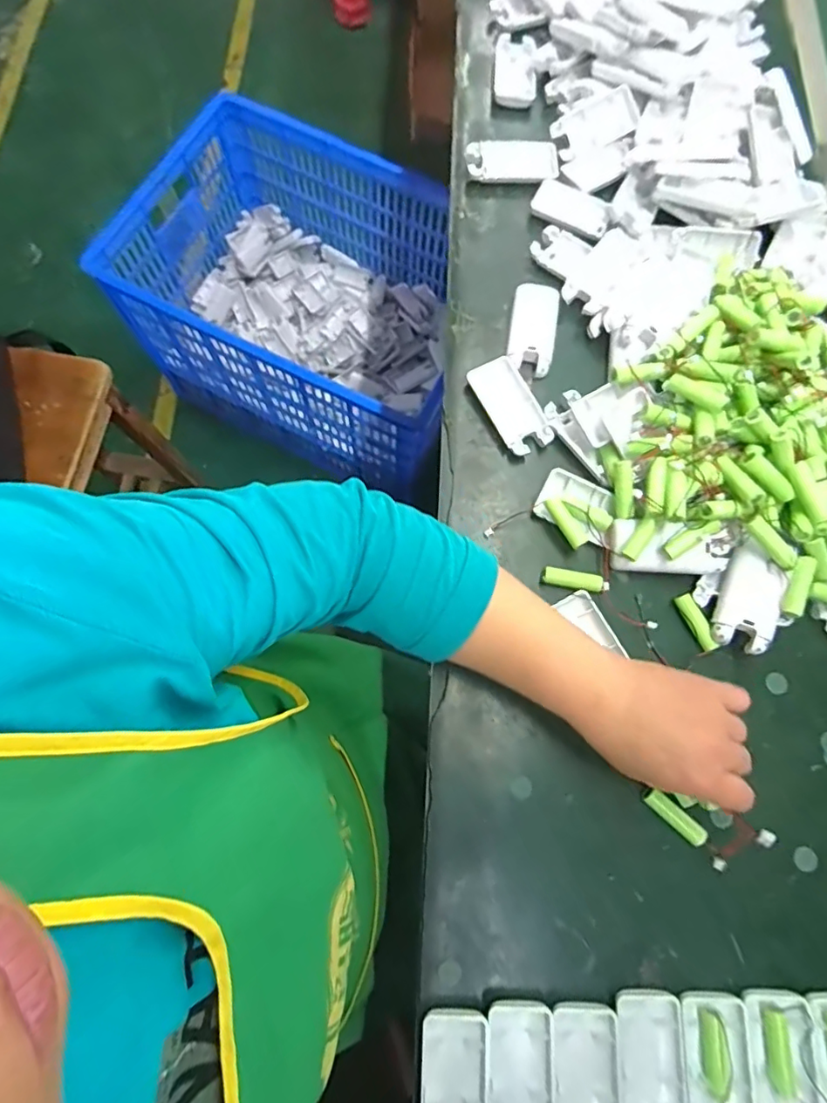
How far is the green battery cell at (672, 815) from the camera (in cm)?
42.3
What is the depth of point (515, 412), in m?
0.505
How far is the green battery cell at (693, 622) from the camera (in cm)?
46.1
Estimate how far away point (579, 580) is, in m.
0.466
